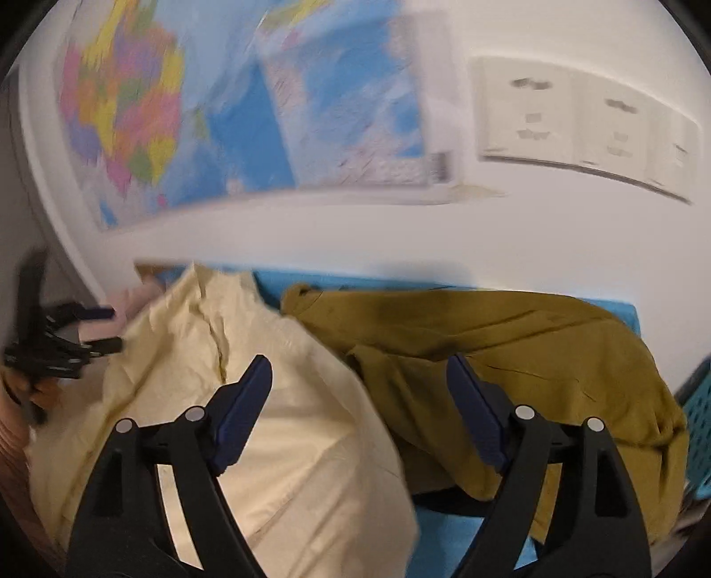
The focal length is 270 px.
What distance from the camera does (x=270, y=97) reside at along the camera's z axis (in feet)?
0.64

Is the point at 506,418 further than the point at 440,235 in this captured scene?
No

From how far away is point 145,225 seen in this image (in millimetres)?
399

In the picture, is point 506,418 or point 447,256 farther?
point 447,256

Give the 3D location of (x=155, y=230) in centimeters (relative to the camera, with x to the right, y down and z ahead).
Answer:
(-36.8, -12.0, 39.7)

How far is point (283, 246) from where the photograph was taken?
304 mm

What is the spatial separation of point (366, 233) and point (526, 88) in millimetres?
193

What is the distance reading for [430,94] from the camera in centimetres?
15.6

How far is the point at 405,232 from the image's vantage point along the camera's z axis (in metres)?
0.24

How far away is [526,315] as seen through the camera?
0.21 m

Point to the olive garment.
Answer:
(511, 356)

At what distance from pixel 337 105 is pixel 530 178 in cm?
16.3

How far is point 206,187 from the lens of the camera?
289mm

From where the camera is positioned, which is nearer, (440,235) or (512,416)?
(512,416)

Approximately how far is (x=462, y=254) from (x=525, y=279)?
66 mm

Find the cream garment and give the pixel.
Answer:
(275, 400)

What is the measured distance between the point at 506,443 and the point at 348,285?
0.829ft

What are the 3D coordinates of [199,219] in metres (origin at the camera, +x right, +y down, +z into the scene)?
(-0.220, -0.106, 0.331)

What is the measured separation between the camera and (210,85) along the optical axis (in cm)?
19.6
